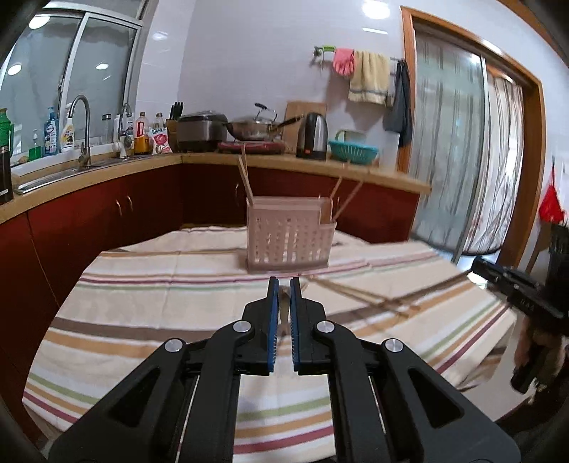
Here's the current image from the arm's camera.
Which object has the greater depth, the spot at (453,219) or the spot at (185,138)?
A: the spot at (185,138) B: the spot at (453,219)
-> B
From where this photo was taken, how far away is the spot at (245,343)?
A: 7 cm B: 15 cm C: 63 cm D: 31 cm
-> A
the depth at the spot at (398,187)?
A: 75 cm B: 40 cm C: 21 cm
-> A
